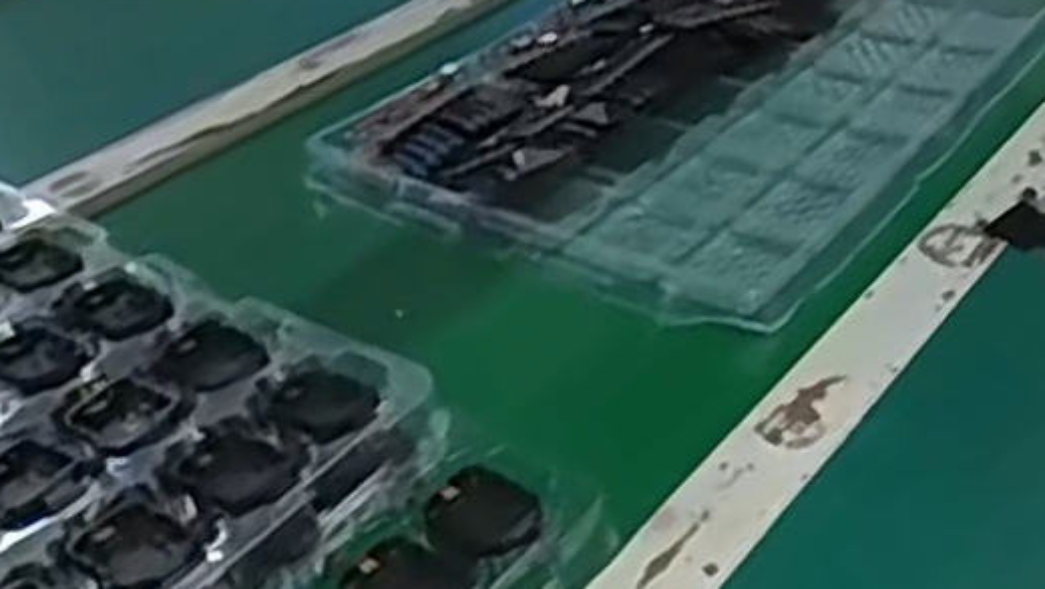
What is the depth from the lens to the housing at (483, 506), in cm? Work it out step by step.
Opposite edges: (424, 513), (543, 513)
Physical size parallel to the image plane ≈ 4.6 cm
Apparent size = 543 - 424 = 119 px
Focal length ≈ 1310 px
Depth = focal length · physical size / apparent size = 1310 · 4.6 / 119 = 50.6 cm
